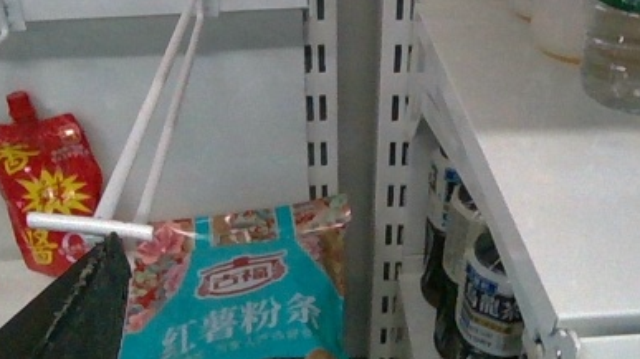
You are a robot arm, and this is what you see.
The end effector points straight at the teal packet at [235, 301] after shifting 0.09 meters left and 0.32 meters down.
